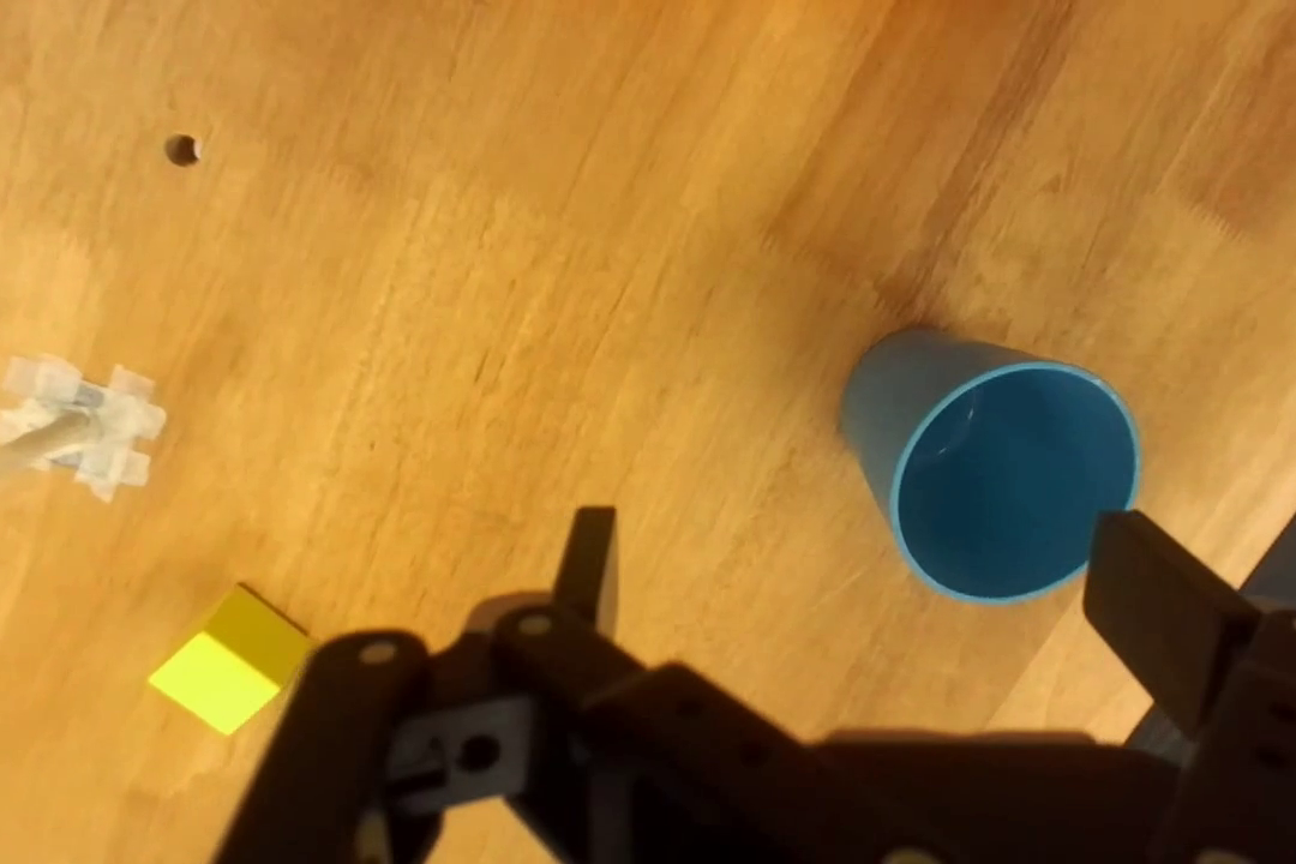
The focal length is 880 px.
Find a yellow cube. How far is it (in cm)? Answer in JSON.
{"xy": [231, 667], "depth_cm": 30.4}
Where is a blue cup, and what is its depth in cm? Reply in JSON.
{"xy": [988, 430], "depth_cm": 33.1}
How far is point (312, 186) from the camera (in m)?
0.28
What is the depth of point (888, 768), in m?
0.09
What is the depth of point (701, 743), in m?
0.09
